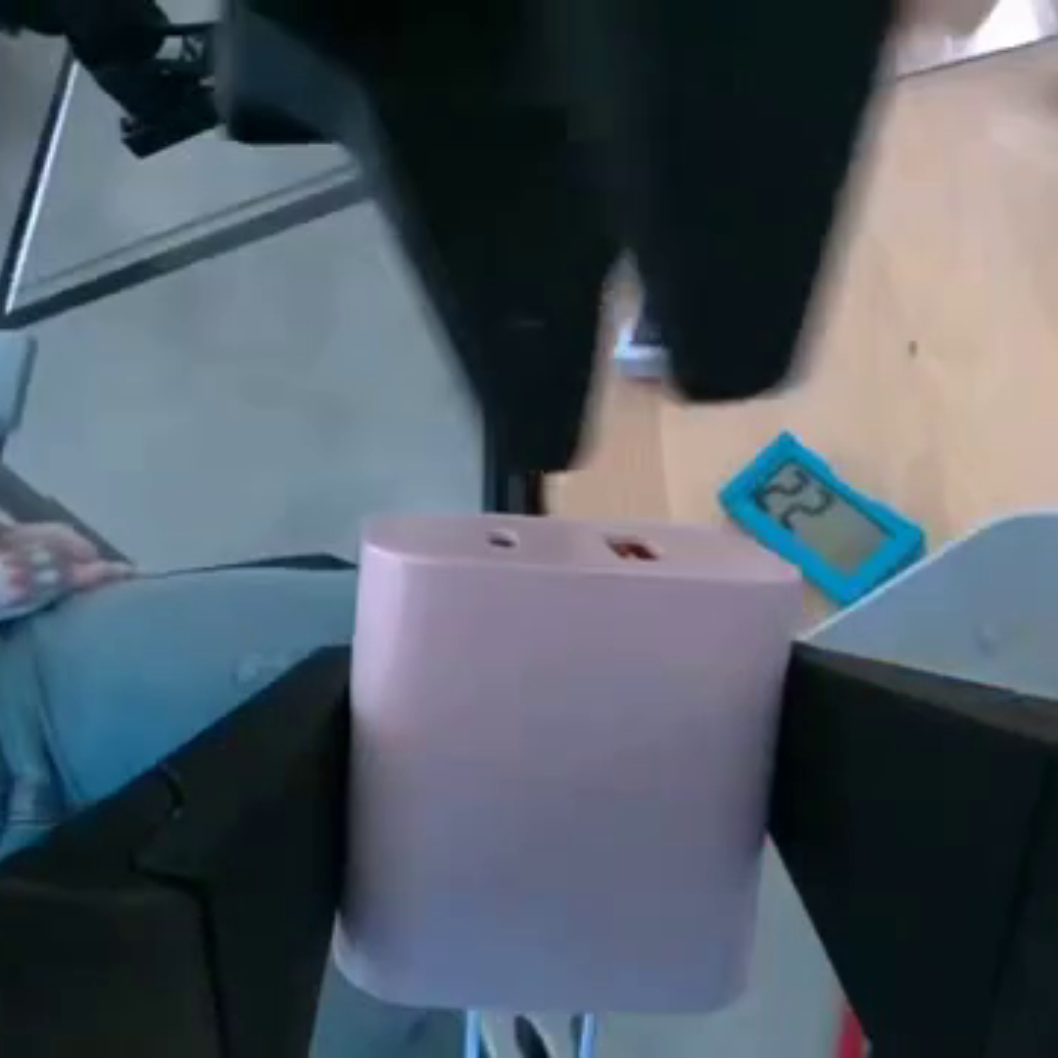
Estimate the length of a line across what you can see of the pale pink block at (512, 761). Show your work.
Real size ≈ 3.9 cm
Edges: (350, 752), (769, 777)
Size in pixels = √((769 - 350)² + (777 - 752)²) = 420 px
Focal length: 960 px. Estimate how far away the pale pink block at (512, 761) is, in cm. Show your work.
Distance = focal length × real size / size in pixels = 960 × 3.9 / 420 = 8.9 cm
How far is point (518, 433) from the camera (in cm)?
12.0
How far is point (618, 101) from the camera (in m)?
0.071
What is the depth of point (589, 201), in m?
0.129
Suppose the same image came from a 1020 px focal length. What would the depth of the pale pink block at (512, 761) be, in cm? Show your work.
Distance = focal length × real size / size in pixels = 1020 × 3.9 / 420 = 9.5 cm
